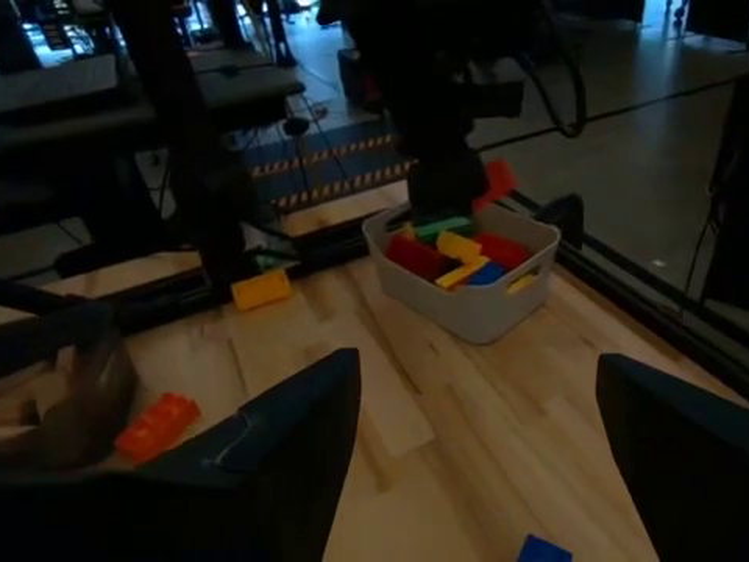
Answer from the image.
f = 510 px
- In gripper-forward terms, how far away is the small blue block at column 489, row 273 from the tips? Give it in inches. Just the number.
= 15.8
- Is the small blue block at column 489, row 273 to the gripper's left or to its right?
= right
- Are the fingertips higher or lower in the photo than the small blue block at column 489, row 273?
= lower
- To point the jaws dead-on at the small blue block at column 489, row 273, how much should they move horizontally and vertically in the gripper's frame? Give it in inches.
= 1.7 right, 4.7 down
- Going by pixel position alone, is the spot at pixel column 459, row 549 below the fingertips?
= yes
